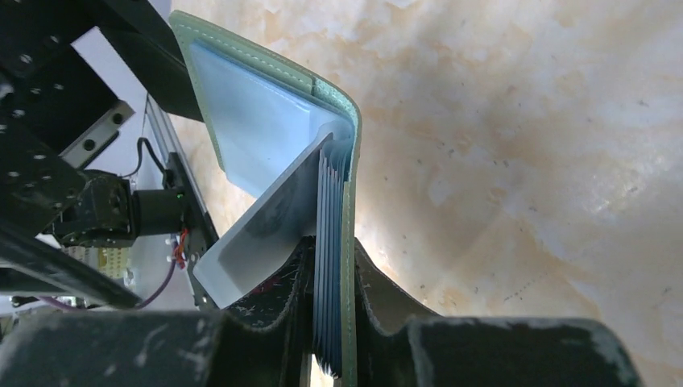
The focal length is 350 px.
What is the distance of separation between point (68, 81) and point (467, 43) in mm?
187

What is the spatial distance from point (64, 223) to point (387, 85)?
0.39m

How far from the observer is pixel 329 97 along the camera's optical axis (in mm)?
114

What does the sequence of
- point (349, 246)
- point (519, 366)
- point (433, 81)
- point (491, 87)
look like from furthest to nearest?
1. point (433, 81)
2. point (491, 87)
3. point (349, 246)
4. point (519, 366)

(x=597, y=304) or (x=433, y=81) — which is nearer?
(x=597, y=304)

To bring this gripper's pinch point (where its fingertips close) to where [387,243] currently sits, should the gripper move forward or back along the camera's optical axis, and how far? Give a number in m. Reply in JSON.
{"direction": "forward", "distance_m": 0.059}

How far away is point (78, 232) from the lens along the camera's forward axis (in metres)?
0.38

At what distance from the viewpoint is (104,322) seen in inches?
1.30

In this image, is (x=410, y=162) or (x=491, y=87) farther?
(x=410, y=162)

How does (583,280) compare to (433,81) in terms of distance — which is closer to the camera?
(583,280)

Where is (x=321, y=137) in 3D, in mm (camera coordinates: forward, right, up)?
(115, -7, 19)

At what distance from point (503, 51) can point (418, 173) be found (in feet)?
0.23

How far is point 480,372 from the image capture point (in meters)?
0.03

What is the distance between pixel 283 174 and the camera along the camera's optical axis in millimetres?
113

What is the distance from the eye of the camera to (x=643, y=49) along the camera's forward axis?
0.378 ft

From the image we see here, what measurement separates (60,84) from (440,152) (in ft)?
0.60

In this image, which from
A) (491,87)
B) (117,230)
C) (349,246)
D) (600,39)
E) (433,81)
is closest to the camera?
(349,246)

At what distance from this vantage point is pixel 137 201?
43.6 centimetres

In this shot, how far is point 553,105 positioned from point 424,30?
0.259ft

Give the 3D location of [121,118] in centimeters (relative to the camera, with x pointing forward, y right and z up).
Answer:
(18.4, -11.8, 4.2)

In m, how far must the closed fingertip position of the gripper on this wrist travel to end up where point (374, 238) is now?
0.07

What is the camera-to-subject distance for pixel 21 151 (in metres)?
0.14

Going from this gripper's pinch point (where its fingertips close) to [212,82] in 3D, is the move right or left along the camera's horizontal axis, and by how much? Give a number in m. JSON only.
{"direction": "left", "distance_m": 0.046}

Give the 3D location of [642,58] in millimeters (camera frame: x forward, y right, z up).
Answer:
(115, 101, 46)

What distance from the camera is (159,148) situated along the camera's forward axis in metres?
0.60

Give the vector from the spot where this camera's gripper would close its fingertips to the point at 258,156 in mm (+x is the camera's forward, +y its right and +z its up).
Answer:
(11, -34, 38)
